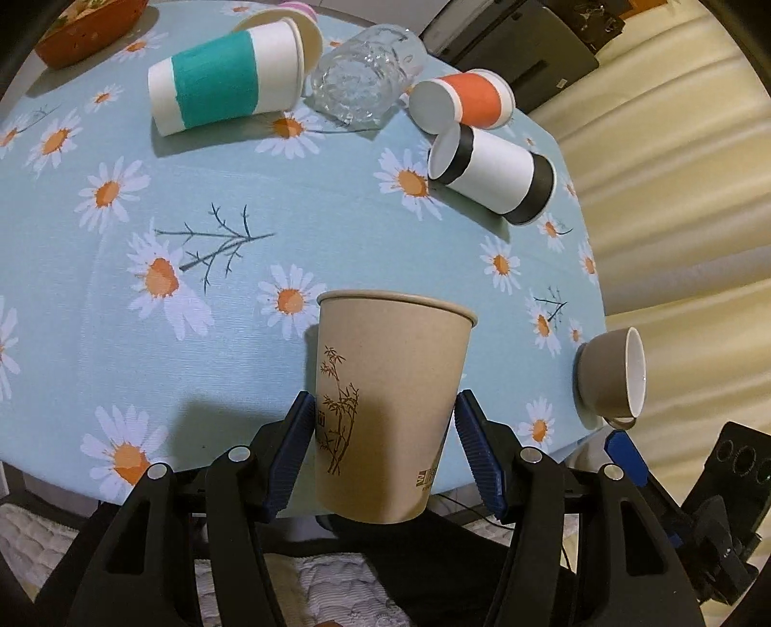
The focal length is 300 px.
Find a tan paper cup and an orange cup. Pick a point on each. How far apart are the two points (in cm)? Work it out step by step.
Tan paper cup: pixel (392, 353), depth: about 9.7 cm
Orange cup: pixel (477, 99), depth: about 20.1 cm
Offset in the image plane: about 22.4 cm
Depth offset = 20.1 - 9.7 = 10.4 cm
Distance = sqrt(offset in the image plane^2 + depth offset^2) = sqrt(22.4^2 + 10.4^2) = 24.7 cm
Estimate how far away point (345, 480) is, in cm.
9.8
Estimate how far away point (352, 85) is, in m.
0.166
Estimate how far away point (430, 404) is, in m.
0.101
